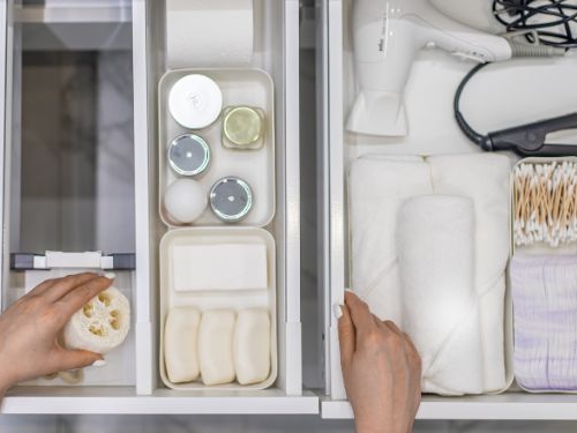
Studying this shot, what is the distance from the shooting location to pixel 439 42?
1.02 m

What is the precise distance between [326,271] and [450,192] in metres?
0.20

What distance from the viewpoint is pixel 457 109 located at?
1057 mm

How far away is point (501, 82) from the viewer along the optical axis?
1073 mm

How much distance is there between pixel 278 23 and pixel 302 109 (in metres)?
0.13

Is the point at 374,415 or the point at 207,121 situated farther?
the point at 207,121

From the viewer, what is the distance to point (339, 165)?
3.06 ft

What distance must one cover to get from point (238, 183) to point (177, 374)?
0.90ft

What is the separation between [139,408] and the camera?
0.93 m

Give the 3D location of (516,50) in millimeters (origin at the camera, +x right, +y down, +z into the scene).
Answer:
(329, -240, 1047)

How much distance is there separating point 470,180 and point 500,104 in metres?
0.17

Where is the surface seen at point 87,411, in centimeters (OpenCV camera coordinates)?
(-26, 25, 93)

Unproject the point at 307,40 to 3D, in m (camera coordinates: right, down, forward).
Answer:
(0.03, -0.27, 1.10)

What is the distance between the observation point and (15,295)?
1045mm

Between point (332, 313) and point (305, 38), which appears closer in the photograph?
point (332, 313)

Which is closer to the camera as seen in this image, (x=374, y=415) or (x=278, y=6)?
(x=374, y=415)

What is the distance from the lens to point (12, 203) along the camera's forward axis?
1.02m

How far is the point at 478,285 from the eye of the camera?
963 mm

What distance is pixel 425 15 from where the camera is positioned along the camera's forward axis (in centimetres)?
101

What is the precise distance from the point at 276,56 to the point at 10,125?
39 cm
